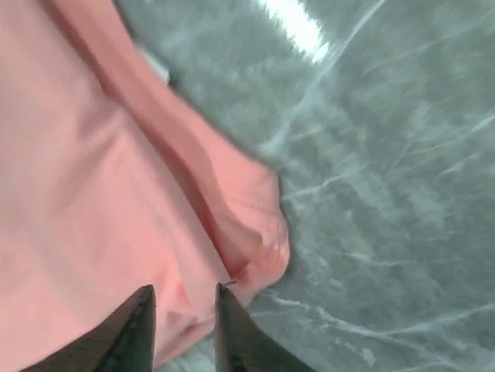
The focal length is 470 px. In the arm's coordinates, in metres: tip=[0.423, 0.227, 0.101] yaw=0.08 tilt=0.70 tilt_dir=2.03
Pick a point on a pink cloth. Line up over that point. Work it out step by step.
Pink cloth: pixel (10, 174)
Where the gripper would land: (240, 242)
Offset right in the picture ~ -0.121 m
Offset up in the picture ~ 0.031 m
Picture right, in the arm's axes = (cos(yaw), sin(yaw)) = (cos(0.08), sin(0.08)) = (0.997, 0.080)
Picture up, in the arm's axes = (-sin(yaw), cos(yaw)) = (-0.080, 0.997)
Move = offset right * picture right + offset up * picture up = -0.121 * (0.997, 0.080) + 0.031 * (-0.080, 0.997) = (-0.123, 0.021) m
Target = tip + move = (0.423, 0.227) + (-0.123, 0.021) = (0.300, 0.248) m
Length of the move = sqrt((-0.123)**2 + 0.021**2) = 0.125 m
Lined up to begin with (within 0.02 m)? 0.125 >= 0.02, so no
